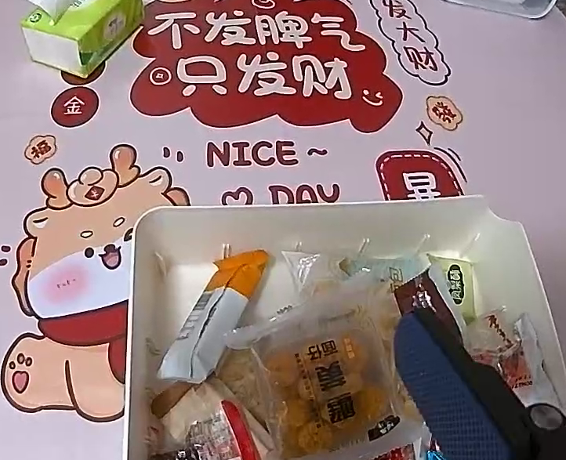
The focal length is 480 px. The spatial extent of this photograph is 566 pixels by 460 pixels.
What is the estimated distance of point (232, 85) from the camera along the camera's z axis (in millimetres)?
539

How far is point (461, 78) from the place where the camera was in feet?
1.981

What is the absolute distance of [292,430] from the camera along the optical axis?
292mm

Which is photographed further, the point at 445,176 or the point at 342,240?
the point at 445,176

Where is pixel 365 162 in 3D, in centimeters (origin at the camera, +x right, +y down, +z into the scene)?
(8.9, -6.9, 50.4)

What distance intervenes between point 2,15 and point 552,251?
790 millimetres

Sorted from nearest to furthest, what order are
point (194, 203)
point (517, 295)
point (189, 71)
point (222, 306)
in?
point (222, 306)
point (517, 295)
point (194, 203)
point (189, 71)

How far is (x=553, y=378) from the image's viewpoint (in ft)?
1.064

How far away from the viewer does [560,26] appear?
2.433 feet

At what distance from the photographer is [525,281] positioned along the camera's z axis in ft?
1.212

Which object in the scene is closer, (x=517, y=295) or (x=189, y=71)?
(x=517, y=295)

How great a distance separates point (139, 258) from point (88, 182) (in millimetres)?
163

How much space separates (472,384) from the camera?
8.8cm

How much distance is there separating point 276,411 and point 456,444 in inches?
8.88

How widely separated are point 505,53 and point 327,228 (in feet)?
1.596

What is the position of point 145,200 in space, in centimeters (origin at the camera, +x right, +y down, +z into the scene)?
(-13.0, -2.8, 44.4)

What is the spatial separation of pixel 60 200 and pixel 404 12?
0.560 meters

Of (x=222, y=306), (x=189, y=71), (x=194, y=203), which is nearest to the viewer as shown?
(x=222, y=306)

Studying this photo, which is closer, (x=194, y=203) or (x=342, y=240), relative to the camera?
(x=342, y=240)

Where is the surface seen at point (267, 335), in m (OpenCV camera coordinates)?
(-0.008, 0.069, 0.311)

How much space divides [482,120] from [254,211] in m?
0.367

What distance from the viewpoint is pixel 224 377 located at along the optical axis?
1.067 ft

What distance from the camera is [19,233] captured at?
40.4 cm
